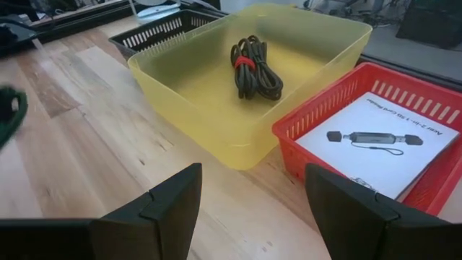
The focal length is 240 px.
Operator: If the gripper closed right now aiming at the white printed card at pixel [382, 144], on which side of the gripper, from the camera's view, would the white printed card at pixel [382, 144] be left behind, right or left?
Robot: Right
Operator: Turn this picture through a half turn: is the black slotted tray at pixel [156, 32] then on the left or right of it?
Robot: Right
